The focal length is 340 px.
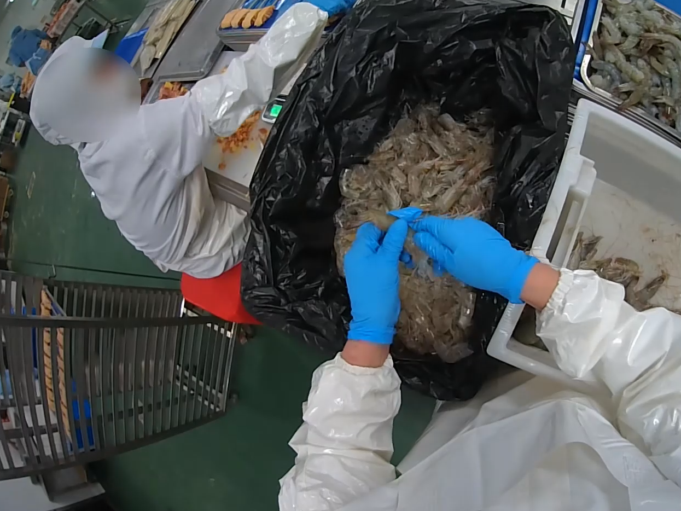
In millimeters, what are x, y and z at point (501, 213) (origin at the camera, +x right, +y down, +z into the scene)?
(211, -55, 405)

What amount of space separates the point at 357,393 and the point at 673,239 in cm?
67.1

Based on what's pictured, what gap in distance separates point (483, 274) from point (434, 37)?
0.402m

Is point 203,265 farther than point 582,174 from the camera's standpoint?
Yes

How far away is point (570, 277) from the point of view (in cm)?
26.7

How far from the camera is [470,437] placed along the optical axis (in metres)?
0.261

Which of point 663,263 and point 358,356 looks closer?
point 358,356

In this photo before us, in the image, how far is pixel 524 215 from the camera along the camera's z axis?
37.9 cm

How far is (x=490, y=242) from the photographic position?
0.318 metres

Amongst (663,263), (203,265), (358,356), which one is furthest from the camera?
(203,265)

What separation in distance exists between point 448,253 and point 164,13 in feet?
5.776

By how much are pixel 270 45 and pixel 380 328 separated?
575 mm

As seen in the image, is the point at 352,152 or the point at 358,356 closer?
the point at 358,356

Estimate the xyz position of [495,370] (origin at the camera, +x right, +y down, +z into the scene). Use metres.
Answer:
(0.217, 0.169, 0.427)

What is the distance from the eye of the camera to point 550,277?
0.277 m

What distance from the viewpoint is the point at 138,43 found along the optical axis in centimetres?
128.0

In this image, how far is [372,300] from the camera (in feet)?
1.111

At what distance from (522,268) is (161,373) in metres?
1.285

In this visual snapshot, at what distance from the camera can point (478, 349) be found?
1.304ft

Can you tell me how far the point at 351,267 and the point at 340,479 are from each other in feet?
0.754

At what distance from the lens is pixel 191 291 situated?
1127 mm

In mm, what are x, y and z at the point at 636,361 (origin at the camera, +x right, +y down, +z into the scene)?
(272, 107, 213)

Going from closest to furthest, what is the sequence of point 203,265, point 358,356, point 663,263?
point 358,356
point 663,263
point 203,265
